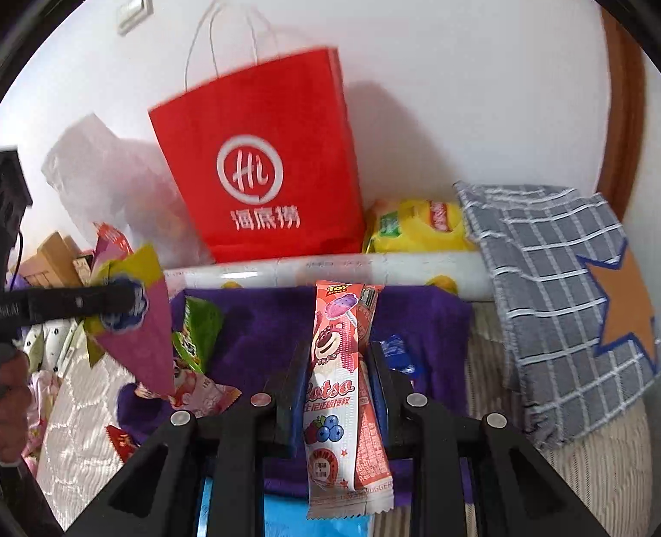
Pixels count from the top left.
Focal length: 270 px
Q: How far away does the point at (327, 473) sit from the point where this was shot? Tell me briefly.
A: Approximately 6.8 centimeters.
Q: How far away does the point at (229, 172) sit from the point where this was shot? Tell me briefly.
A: Approximately 27.8 centimeters.
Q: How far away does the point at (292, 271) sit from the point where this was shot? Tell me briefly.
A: Approximately 29.7 centimeters.
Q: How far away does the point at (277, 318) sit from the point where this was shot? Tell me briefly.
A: Approximately 30.2 centimeters.
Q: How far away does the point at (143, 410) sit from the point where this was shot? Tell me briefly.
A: Approximately 20.9 centimeters.
